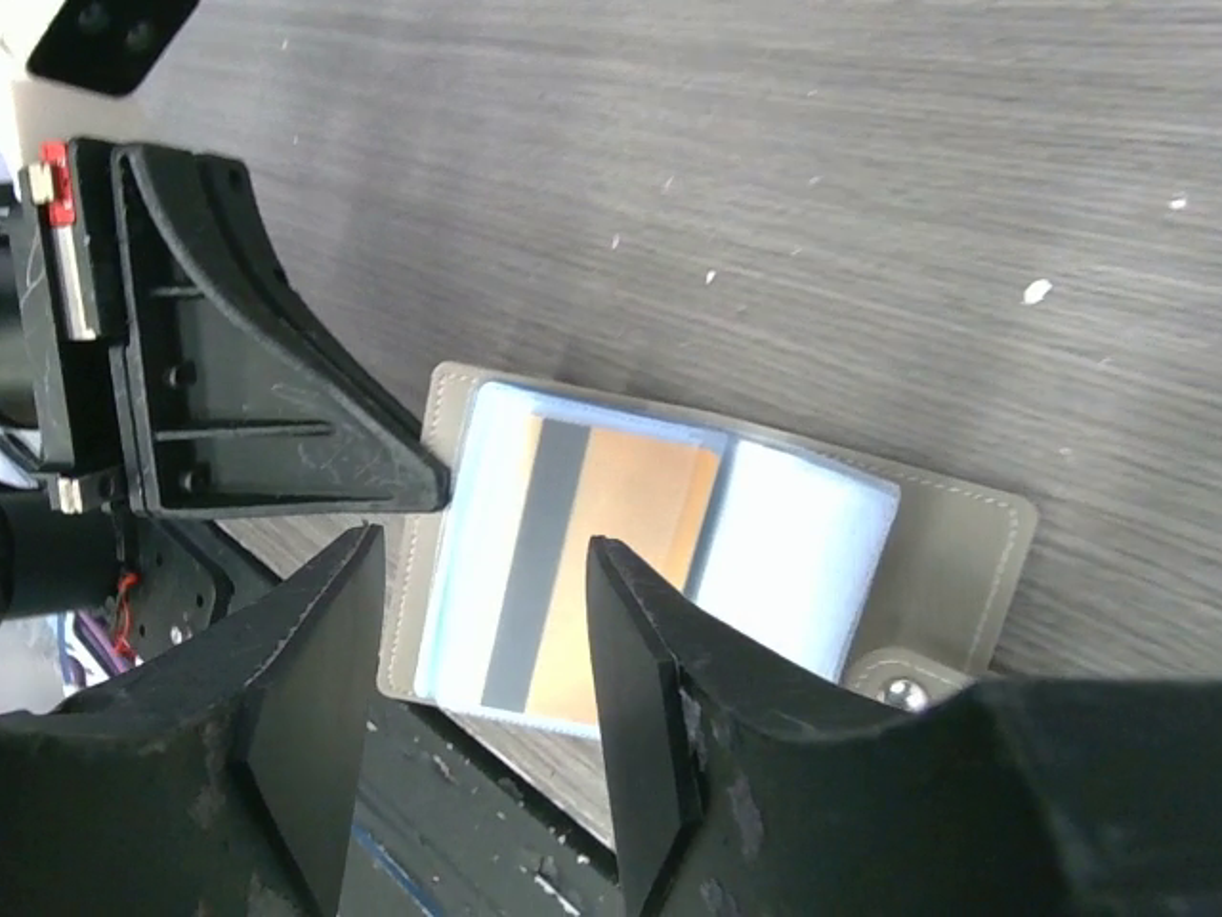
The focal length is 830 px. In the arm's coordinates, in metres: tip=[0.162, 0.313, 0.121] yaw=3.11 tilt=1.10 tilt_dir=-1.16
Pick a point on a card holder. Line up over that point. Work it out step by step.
Card holder: at (963, 524)
Where the gripper would land: (710, 540)
Gap right in the image ≈ 0.058 m
Gap up in the image ≈ 0.005 m
Image right, in the arm's axes = (cos(yaw), sin(yaw)) = (cos(3.11), sin(3.11)) = (-1.000, 0.032)
Image up, in the arm's axes = (-sin(yaw), cos(yaw)) = (-0.032, -1.000)
Move = gap right × image right + gap up × image up = 0.058 × (-1.000, 0.032) + 0.005 × (-0.032, -1.000) = (-0.058, -0.003) m
New position = tip + move = (0.162, 0.313) + (-0.058, -0.003) = (0.104, 0.310) m
Distance to move = √((-0.058)² + (-0.003)²) = 0.058 m
Lined up before moving (within 0.02 m)? 0.058 ≥ 0.02, so no
